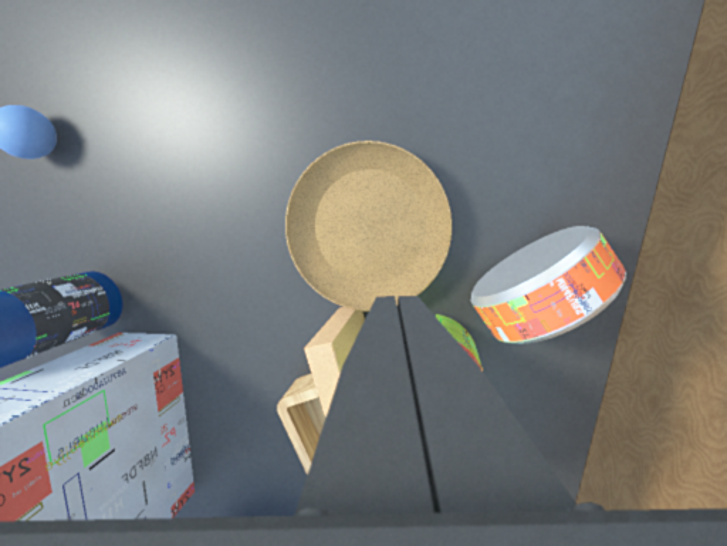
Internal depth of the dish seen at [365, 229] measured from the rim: 1.8 centimetres
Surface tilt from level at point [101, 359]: 90 degrees
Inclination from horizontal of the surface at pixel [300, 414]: 88 degrees
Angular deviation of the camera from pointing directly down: 14 degrees
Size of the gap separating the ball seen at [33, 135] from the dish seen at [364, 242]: 21.1 centimetres
